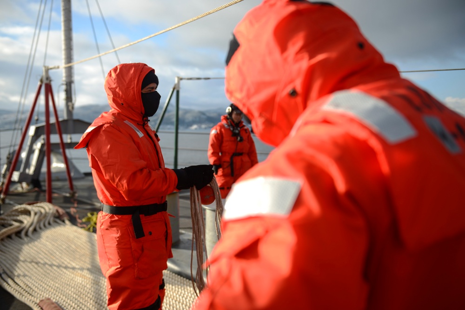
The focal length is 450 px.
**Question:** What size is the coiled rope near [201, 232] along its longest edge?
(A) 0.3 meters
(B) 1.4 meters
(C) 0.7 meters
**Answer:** C

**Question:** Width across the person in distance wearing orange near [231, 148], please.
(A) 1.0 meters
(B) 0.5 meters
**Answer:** B

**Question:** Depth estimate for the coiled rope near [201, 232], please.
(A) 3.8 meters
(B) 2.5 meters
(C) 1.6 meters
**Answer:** B

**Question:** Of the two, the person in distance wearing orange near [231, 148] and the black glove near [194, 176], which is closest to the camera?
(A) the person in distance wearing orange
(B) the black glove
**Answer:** B

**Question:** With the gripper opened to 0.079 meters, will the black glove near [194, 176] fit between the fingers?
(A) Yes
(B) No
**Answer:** B

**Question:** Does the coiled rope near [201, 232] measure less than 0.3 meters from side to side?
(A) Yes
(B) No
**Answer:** A

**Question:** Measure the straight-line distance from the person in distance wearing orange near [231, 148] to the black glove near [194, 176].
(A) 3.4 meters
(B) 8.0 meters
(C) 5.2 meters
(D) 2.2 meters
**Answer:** D

